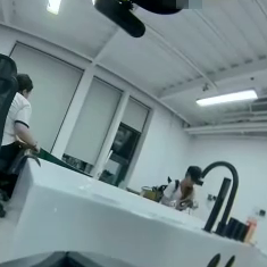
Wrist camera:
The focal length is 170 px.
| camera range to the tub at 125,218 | 31 centimetres. |
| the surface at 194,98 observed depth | 393 centimetres. |
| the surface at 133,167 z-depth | 389 centimetres. |
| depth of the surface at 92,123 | 356 centimetres. |
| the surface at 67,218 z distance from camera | 24 centimetres. |
